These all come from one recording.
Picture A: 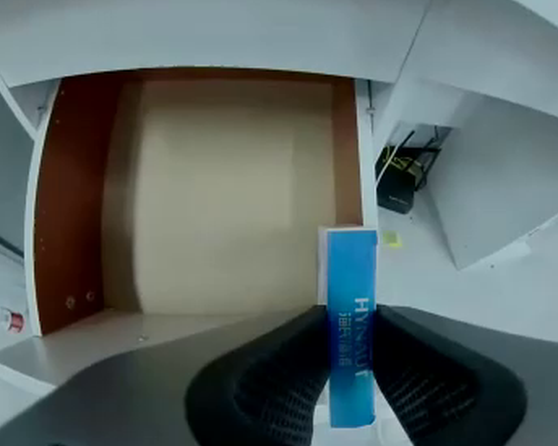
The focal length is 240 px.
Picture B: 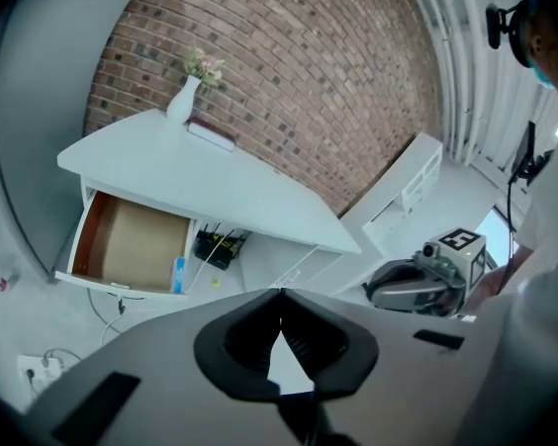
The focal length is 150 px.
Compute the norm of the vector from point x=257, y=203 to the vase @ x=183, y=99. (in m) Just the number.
0.596
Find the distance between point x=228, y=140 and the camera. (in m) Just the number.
0.655
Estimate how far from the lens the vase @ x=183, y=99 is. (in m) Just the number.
0.483
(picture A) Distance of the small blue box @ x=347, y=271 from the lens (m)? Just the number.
0.102
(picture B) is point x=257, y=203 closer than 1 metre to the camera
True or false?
True.
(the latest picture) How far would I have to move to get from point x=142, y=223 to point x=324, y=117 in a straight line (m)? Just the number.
1.162
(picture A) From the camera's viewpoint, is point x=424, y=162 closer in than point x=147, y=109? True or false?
False.
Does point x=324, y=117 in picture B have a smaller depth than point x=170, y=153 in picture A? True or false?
False.
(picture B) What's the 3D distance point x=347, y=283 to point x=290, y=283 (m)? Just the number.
0.742
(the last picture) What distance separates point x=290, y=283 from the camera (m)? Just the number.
1.212
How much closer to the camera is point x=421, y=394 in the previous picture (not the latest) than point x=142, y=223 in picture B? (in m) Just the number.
0.340
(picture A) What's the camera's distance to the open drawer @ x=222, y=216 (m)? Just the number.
0.323
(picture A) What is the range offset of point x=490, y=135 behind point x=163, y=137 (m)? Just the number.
0.191
